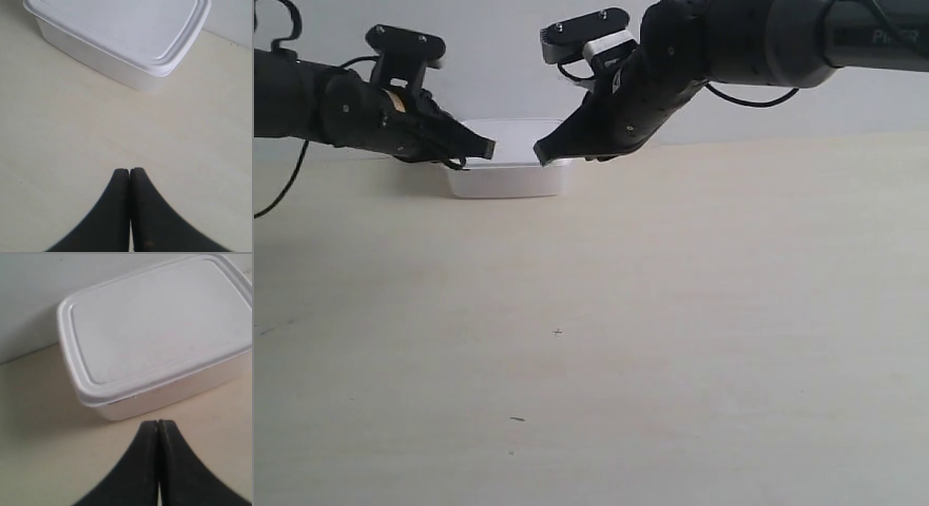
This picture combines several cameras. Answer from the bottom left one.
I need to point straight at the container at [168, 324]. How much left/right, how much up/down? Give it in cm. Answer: You'd go 1.0cm to the right and 1.5cm up.
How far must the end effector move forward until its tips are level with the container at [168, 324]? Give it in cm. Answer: Around 15.1cm forward.
